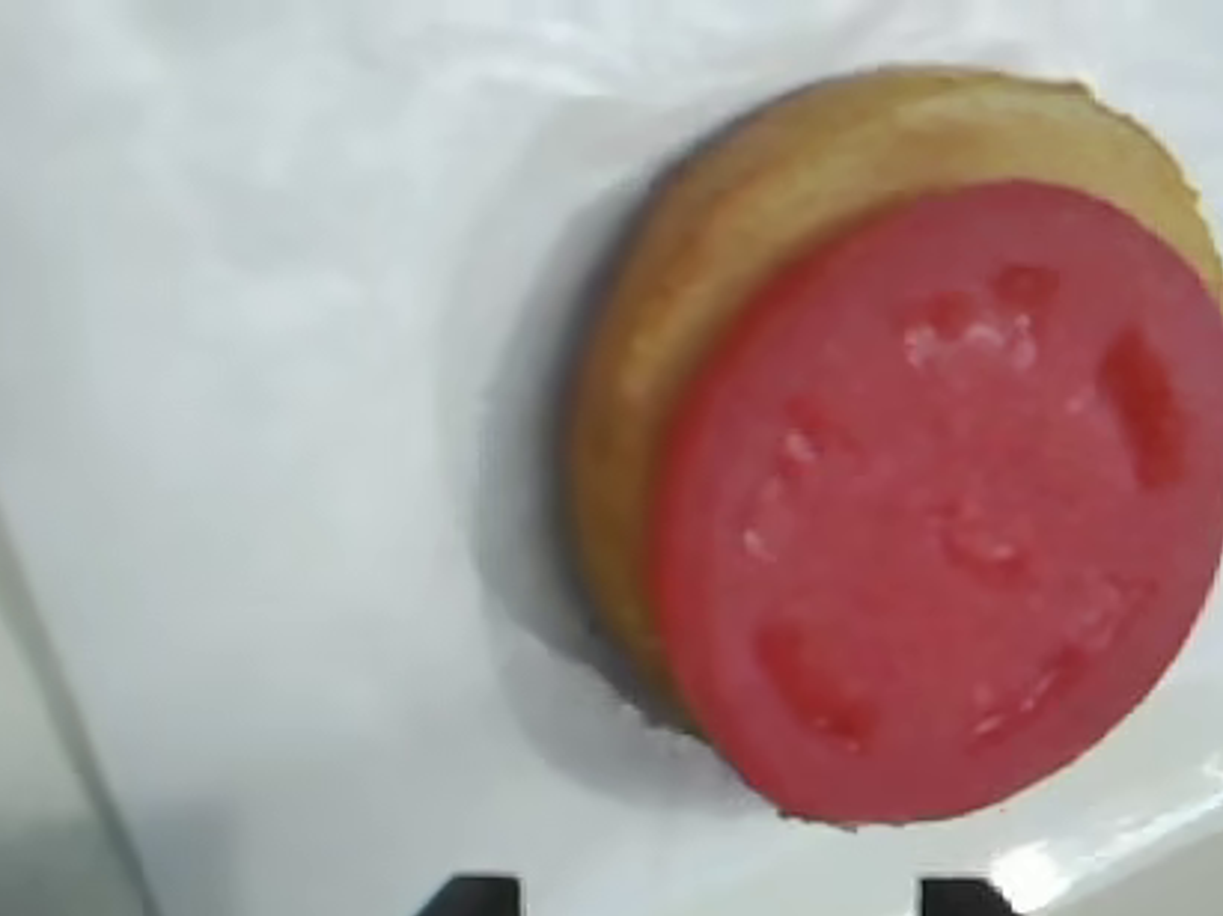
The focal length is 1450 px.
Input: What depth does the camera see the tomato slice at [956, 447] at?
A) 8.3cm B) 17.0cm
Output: B
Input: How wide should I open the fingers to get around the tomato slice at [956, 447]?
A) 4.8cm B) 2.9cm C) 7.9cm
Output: C
